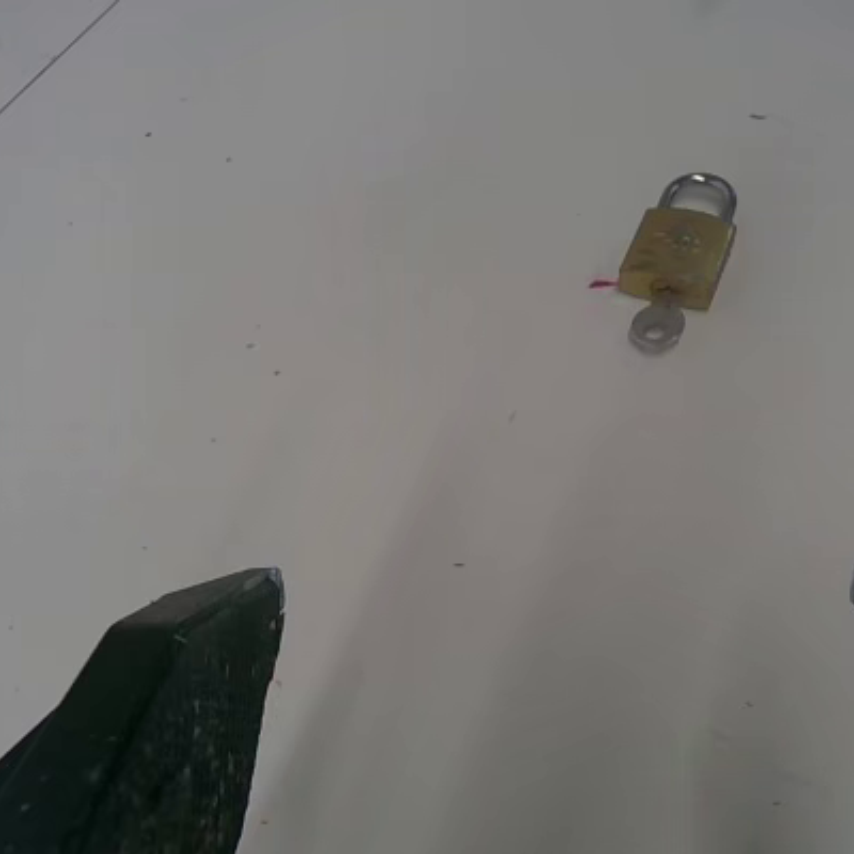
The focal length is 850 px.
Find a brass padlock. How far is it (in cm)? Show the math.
Pixel: (682, 250)
Endpoints: (631, 240), (719, 280)
Size in the image = sqrt((719 - 631)**2 + (280 - 240)**2) = 97 px
Actual size ~ 2.4 cm
Depth = focal length * actual size / size in the image = 850 * 2.4 / 97 = 21.0 cm
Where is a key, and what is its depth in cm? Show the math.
Pixel: (654, 325)
Endpoints: (630, 327), (684, 327)
Size in the image = 684 - 630 = 54 px
Actual size ~ 1.3 cm
Depth = focal length * actual size / size in the image = 850 * 1.3 / 54 = 20.5 cm
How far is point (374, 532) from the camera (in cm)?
19.0
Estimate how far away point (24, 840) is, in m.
0.06
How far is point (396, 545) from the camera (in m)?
0.19
